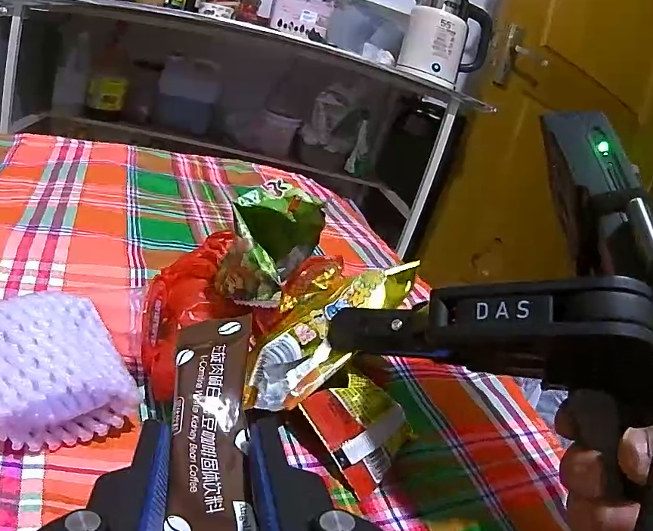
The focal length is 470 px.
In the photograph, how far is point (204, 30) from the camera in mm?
917

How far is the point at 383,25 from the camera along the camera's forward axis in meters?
1.129

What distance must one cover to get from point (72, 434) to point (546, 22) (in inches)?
55.32

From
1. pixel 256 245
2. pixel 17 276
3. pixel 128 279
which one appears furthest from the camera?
pixel 128 279

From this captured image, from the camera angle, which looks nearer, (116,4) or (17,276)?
(17,276)

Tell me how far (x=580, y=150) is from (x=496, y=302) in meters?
0.073

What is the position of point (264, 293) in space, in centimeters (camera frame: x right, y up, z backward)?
(-2.5, -1.2, -18.9)

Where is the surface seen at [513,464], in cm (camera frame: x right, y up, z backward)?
(11.8, -11.2, -24.5)

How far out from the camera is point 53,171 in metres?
0.388

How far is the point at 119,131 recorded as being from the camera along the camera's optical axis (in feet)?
3.911

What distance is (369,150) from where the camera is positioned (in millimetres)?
1372

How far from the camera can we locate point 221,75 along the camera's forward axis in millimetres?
1266

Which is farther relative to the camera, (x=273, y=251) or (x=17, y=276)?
(x=17, y=276)

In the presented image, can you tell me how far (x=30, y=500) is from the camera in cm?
12.2

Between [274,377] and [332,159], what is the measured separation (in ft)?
3.923

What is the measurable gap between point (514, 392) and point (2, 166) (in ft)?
1.636

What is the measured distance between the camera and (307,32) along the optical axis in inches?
41.51
